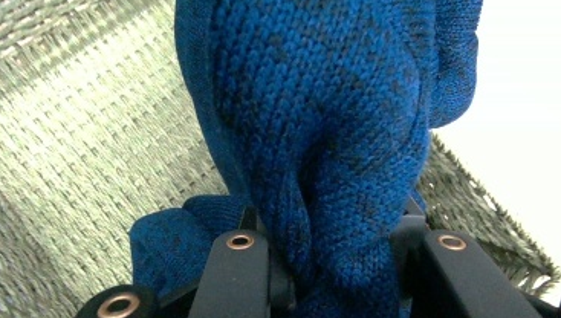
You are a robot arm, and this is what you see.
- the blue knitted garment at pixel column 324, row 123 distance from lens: 0.069 metres
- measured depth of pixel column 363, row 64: 0.066 metres
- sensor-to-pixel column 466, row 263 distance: 0.063 metres
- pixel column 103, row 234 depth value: 0.272 metres
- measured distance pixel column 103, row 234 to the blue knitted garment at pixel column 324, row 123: 0.263 metres
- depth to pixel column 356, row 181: 0.071 metres
